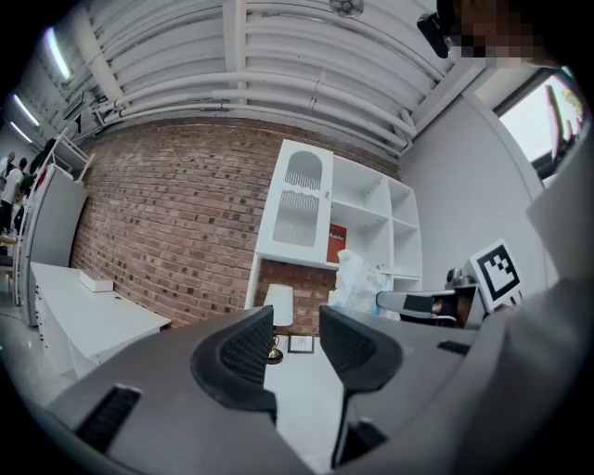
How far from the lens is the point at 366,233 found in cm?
94.5

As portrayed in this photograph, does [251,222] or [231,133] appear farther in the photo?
[231,133]

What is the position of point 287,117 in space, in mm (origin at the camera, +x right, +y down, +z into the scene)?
(-95, -1214, 1177)

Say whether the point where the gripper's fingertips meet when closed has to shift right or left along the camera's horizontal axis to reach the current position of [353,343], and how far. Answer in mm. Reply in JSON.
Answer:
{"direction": "right", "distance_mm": 22}

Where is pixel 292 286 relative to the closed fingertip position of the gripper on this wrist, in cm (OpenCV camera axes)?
(-3.2, 26.3, 75.7)

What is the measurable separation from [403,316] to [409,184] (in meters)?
1.724

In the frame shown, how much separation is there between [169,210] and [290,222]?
3.098ft

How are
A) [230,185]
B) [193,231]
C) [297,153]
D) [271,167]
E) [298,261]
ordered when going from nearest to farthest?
[298,261] → [297,153] → [193,231] → [230,185] → [271,167]

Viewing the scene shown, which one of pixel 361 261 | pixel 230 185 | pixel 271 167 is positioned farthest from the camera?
pixel 271 167

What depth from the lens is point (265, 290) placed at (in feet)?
2.719

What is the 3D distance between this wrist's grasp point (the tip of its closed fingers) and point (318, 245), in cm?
50.7

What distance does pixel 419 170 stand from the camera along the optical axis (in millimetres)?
1146

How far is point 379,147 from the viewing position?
4.565ft

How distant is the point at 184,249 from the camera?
2.590 feet

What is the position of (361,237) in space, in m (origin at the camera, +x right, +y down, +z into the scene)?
(0.463, 0.010, 0.953)

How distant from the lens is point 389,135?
41.49 inches

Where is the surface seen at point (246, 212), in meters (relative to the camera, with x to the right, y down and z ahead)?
(-0.343, -0.162, 0.923)

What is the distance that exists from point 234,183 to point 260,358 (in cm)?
109.5

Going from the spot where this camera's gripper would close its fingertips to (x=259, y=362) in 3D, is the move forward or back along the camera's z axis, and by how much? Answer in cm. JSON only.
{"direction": "back", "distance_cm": 3.4}

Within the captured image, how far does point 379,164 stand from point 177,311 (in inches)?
87.40

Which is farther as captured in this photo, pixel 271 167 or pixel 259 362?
pixel 271 167

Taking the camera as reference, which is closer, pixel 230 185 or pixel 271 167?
pixel 230 185

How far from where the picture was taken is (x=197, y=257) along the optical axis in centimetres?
79.6

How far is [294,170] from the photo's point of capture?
687 mm

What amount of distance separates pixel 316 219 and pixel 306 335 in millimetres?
676

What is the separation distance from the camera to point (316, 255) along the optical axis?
1.950 ft

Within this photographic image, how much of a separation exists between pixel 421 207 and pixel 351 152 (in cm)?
90.7
